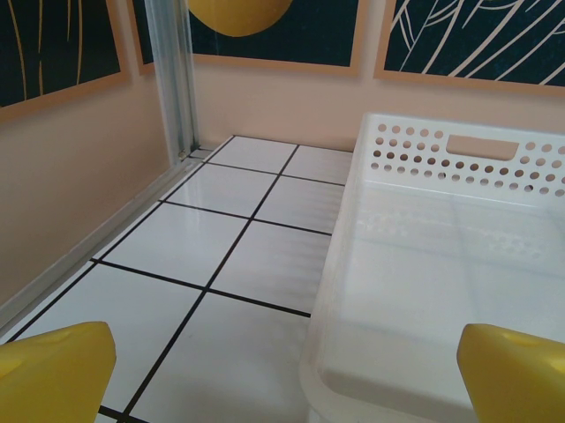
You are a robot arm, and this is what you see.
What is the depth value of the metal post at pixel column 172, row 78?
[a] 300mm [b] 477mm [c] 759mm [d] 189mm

[b]

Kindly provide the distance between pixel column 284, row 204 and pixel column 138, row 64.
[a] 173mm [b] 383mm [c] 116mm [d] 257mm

[d]

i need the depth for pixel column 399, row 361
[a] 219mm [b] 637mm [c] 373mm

[a]

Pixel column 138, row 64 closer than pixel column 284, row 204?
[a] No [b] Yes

[a]

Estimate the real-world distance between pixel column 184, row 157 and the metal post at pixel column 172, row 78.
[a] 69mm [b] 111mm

[b]

